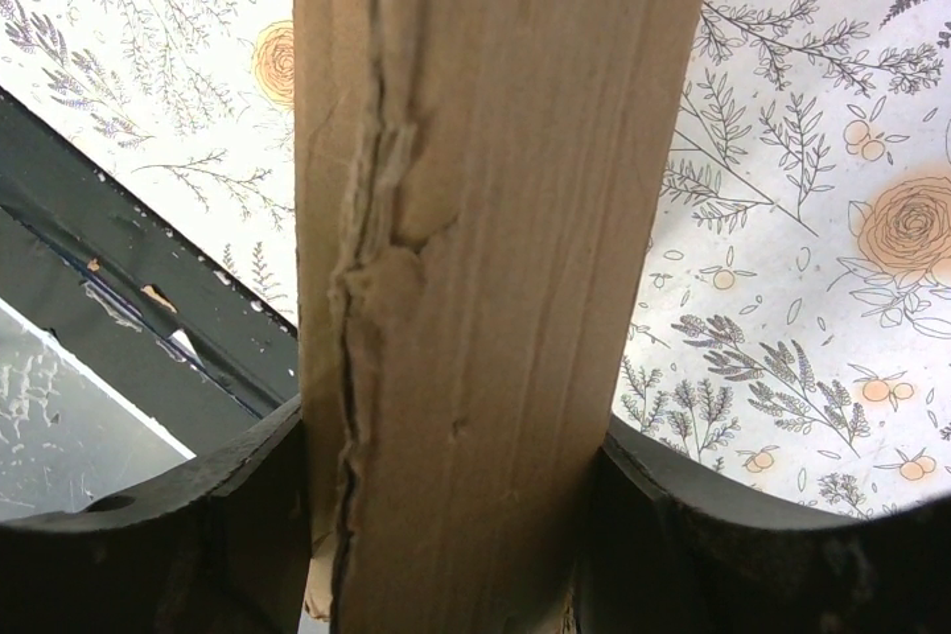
- fingertip-to-cardboard at (493,205) distance: 3 inches
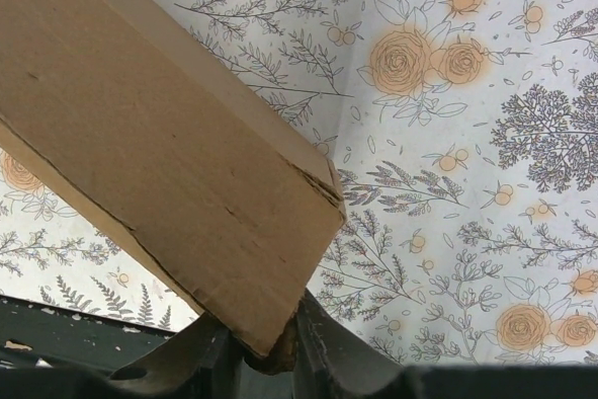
- fingertip-to-cardboard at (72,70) distance: 4 inches
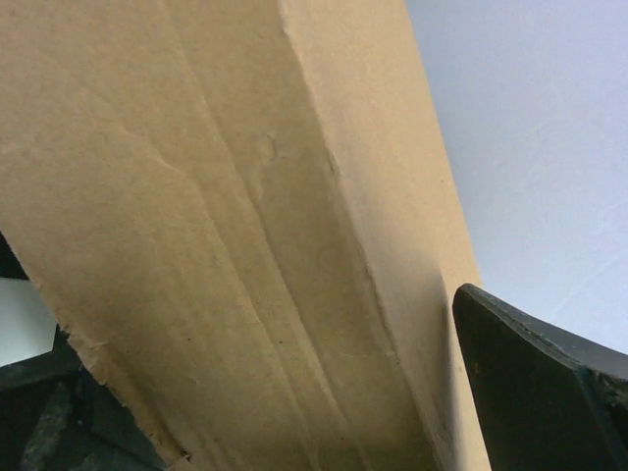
- fingertip-to-cardboard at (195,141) distance: 4 inches
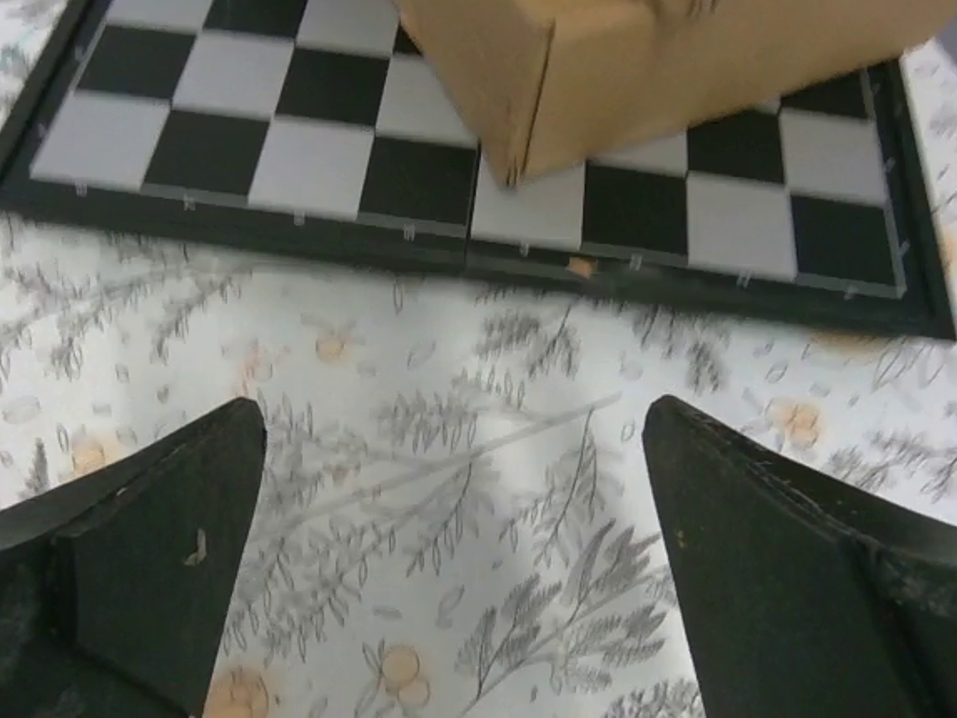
- fingertip-to-box at (575,79) distance: 4 inches
